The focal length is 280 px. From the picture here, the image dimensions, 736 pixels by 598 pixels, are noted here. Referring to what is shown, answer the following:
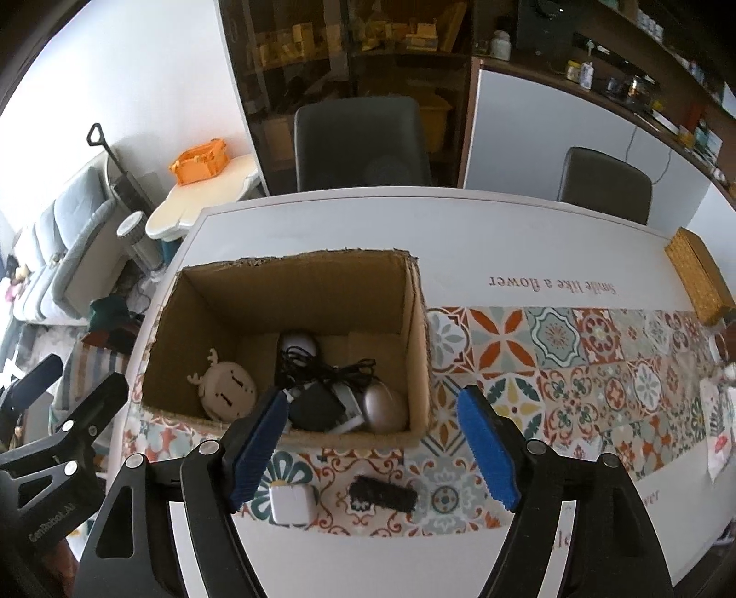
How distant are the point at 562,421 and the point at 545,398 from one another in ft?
0.132

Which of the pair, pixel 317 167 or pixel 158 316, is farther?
pixel 317 167

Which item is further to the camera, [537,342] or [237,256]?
[237,256]

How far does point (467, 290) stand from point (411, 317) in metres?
0.183

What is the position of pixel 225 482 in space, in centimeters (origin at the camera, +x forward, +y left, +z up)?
(6.3, 4.2, -4.7)

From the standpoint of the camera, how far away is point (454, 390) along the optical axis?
32.2 cm

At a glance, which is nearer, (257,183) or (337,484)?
(337,484)

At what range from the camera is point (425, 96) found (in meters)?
0.872

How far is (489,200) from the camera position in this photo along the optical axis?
1.702 ft

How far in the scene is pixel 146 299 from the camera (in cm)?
138.5

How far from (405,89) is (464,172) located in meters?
0.423

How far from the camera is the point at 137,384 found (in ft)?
1.106

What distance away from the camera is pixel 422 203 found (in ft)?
1.685

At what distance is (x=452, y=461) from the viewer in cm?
27.8

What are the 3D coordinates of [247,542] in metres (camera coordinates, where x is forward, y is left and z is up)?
(0.228, 0.146, -0.264)

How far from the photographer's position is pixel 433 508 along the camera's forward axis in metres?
0.251

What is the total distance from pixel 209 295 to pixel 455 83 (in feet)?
3.701

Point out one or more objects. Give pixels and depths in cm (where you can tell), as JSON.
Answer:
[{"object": "white table", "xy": [460, 229], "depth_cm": 47.0}, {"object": "woven yellow box", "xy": [699, 280]}, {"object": "beige deer-shaped gadget", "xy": [228, 391], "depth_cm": 26.7}, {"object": "white cube charger", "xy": [291, 503], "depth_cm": 23.5}, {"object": "open cardboard box", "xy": [294, 436]}]
